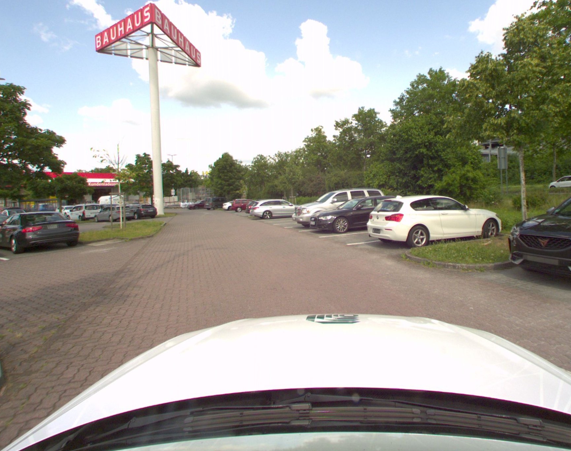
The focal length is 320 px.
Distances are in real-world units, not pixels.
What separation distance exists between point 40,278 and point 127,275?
210 centimetres

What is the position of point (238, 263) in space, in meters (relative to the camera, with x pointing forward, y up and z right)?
(7.98, -0.88, -1.05)

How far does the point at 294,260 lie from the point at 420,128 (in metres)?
15.2

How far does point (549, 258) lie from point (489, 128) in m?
3.92

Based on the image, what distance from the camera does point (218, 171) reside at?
60.5m

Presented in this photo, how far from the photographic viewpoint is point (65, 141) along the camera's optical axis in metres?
16.6

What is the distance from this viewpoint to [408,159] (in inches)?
769

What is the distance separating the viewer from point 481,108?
695cm

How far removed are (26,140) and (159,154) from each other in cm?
2183

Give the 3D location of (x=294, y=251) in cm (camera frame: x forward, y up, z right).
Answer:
(928, -72, 31)

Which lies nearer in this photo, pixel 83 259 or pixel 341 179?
pixel 83 259

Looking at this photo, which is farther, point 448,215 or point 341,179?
point 341,179

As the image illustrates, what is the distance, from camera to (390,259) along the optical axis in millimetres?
7255

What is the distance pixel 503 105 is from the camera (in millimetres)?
7112

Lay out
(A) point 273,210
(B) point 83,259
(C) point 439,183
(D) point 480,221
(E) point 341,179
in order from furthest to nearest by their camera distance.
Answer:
(E) point 341,179, (A) point 273,210, (C) point 439,183, (B) point 83,259, (D) point 480,221

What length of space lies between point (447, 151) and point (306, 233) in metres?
10.7

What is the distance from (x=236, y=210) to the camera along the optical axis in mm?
40403

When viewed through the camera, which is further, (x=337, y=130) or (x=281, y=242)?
(x=337, y=130)

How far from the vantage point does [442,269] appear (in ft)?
19.9

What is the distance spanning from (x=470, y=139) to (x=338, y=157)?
3839cm

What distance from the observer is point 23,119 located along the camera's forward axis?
15039 millimetres

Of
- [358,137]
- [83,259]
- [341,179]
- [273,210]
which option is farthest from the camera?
[358,137]

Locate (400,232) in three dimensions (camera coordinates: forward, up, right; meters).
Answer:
(8.29, -0.20, 3.11)
